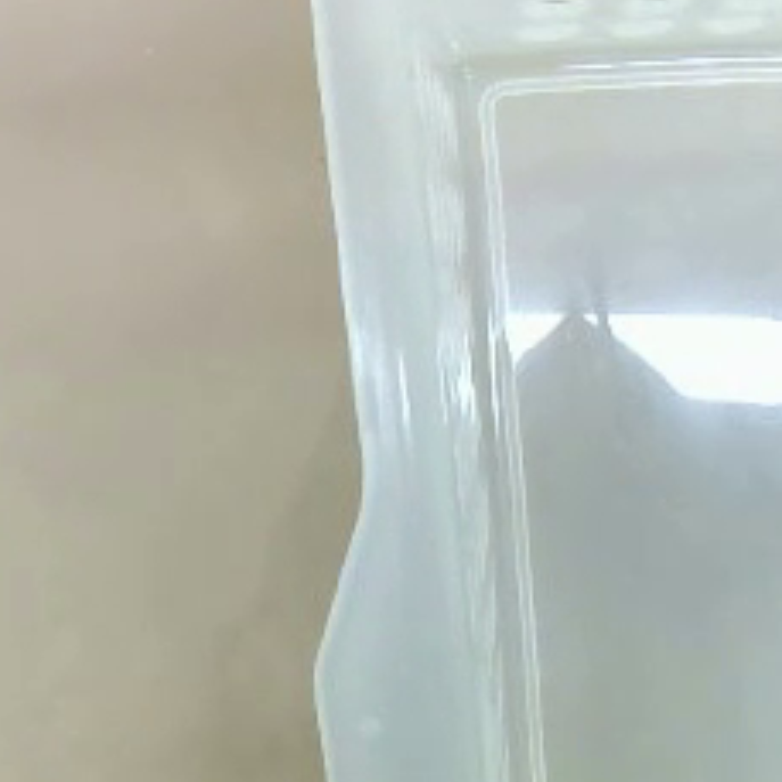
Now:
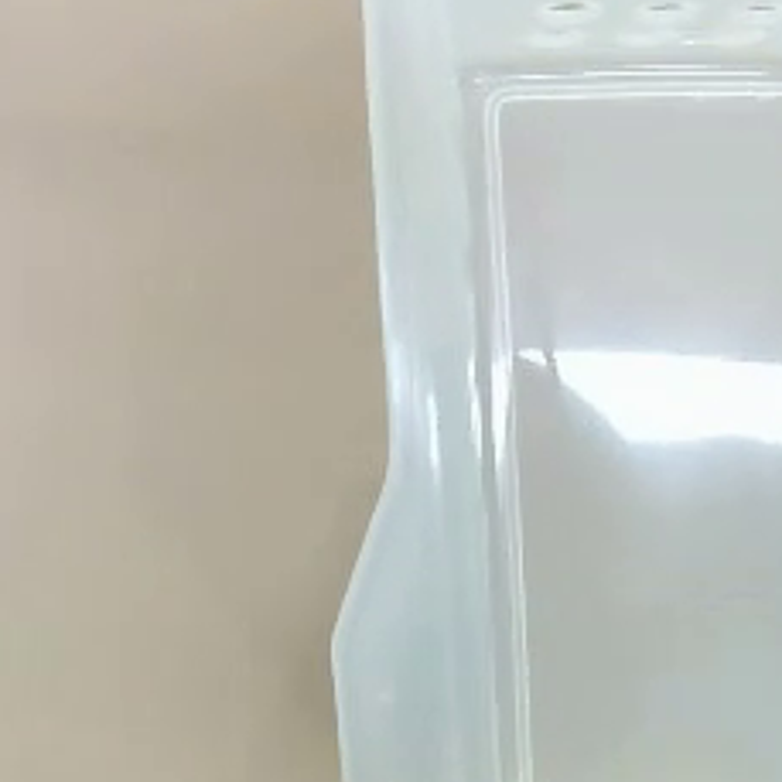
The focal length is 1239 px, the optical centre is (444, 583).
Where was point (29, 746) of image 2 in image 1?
out of view
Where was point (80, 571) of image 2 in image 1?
out of view
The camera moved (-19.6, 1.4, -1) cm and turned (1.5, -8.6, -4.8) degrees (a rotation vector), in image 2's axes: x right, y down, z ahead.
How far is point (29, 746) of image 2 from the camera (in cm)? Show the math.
Match in image 1: out of view, so can't triangulate
Depth by eye ~ 27.7 cm
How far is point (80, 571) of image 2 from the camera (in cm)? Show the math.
Match in image 1: out of view, so can't triangulate
Depth by eye ~ 26.2 cm
